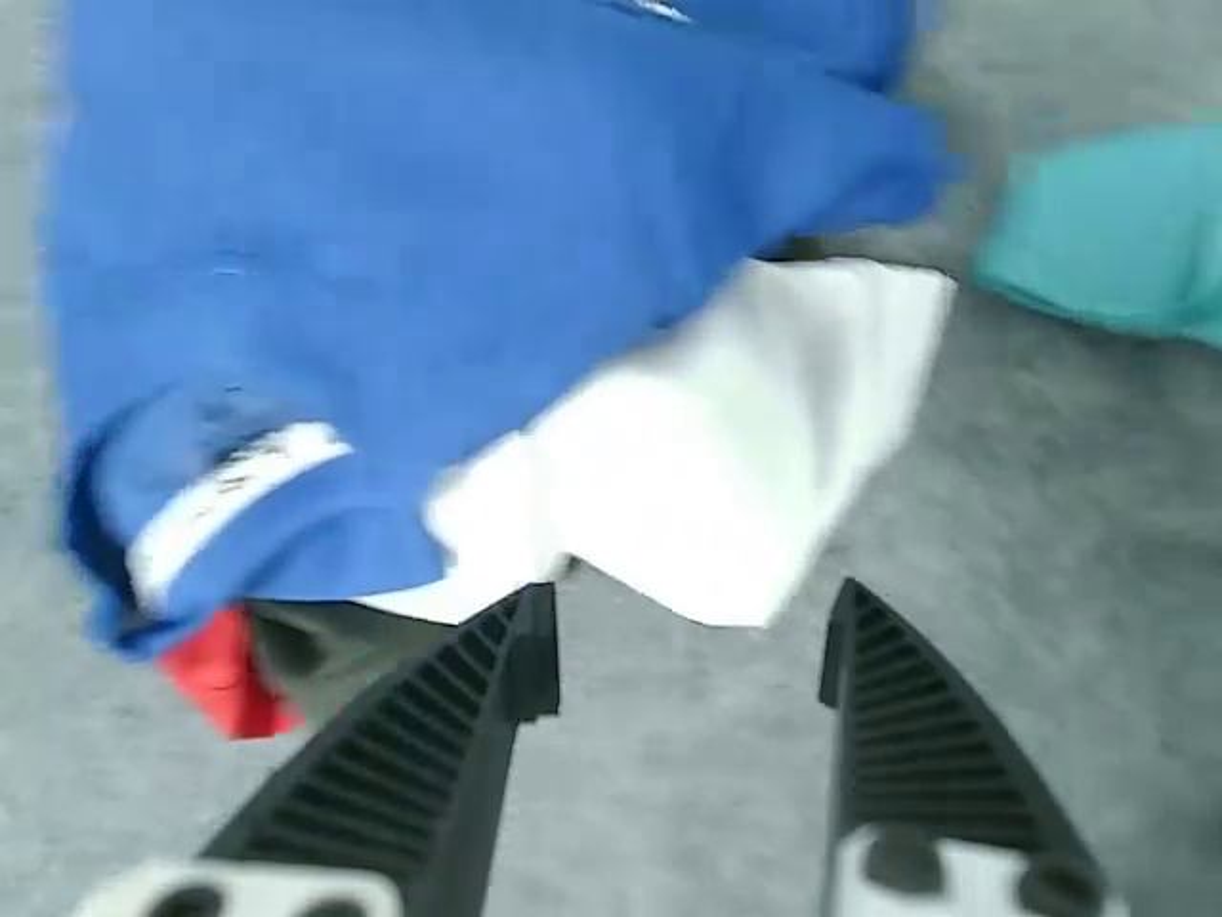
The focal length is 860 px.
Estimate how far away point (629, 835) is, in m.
0.287
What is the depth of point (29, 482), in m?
0.337
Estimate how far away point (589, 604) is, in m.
0.293
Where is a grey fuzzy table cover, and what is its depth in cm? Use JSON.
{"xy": [1070, 574], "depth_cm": 26.6}
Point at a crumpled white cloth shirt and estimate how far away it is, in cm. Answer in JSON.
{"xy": [726, 459], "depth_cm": 21.2}
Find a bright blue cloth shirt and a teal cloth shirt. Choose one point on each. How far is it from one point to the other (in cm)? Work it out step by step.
Bright blue cloth shirt: pixel (440, 249), depth ≈ 16.7 cm
Teal cloth shirt: pixel (1117, 230), depth ≈ 26.4 cm
Gap in the image plane ≈ 19.1 cm
Depth gap = 26.4 − 16.7 = 9.7 cm
Total distance = √(gap in the image plane² + depth gap²) = √(19.1² + 9.7²) = 21.4 cm
